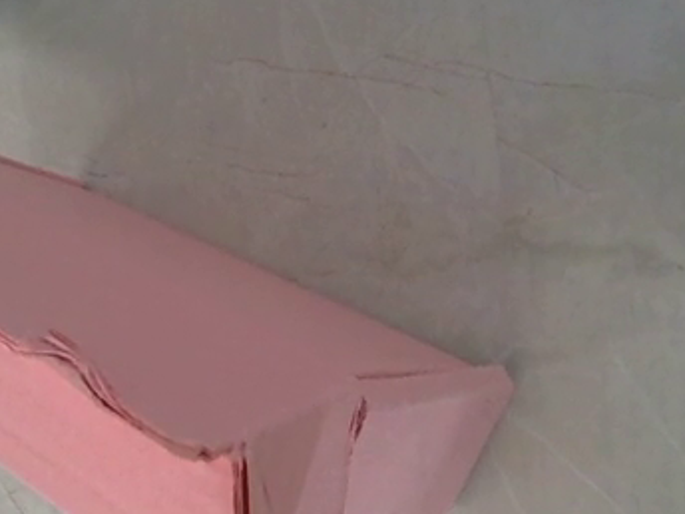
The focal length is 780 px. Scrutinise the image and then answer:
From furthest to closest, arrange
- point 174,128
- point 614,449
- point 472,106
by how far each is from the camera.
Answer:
point 174,128
point 472,106
point 614,449

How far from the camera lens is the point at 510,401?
0.674 ft

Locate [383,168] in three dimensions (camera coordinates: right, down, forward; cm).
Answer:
(1.1, -2.4, 22.3)

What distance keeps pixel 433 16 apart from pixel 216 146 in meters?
0.073

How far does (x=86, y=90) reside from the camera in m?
0.261

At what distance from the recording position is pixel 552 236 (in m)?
0.207

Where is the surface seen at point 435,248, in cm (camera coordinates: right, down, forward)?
(2.4, -0.2, 21.6)

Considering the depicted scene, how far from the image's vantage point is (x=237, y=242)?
23.6cm

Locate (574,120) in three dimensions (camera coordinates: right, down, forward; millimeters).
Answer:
(57, -34, 208)

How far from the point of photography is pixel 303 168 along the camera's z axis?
0.231m

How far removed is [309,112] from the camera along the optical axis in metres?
0.233

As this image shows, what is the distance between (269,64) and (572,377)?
0.124 metres

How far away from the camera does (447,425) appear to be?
0.525ft

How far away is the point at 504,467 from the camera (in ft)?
0.669

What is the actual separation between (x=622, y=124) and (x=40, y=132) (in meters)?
0.184

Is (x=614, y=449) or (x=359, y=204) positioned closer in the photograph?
(x=614, y=449)

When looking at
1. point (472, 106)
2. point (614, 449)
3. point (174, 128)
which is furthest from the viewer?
point (174, 128)

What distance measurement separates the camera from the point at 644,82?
20.4cm

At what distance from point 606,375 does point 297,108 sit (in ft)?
0.367

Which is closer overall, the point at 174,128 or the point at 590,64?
the point at 590,64

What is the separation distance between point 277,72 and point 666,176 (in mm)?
109

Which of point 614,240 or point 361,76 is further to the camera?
point 361,76

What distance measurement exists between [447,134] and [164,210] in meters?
0.090
